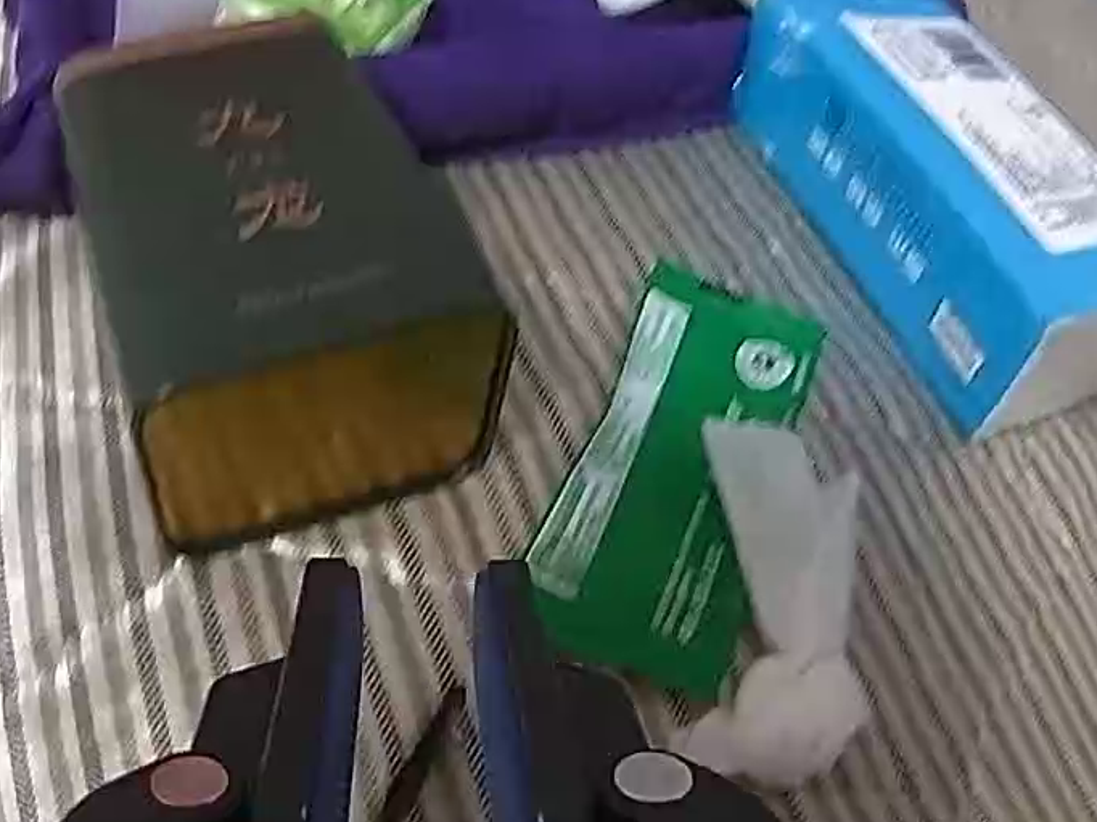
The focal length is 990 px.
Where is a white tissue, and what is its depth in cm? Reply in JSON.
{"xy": [784, 623], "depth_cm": 21.0}
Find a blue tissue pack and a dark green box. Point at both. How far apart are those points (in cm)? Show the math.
Blue tissue pack: at (944, 189), depth: about 24.6 cm
Dark green box: at (269, 253), depth: about 19.9 cm
Difference in the image plane: about 18.0 cm
Depth difference = 24.6 - 19.9 = 4.7 cm
Straight-line distance = sqrt(difference in the image plane^2 + depth difference^2) = sqrt(18.0^2 + 4.7^2) = 18.6 cm
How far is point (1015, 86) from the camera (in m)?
0.285
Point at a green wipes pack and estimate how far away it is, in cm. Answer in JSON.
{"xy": [671, 494], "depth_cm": 23.8}
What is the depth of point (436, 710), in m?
0.204
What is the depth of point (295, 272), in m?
0.196
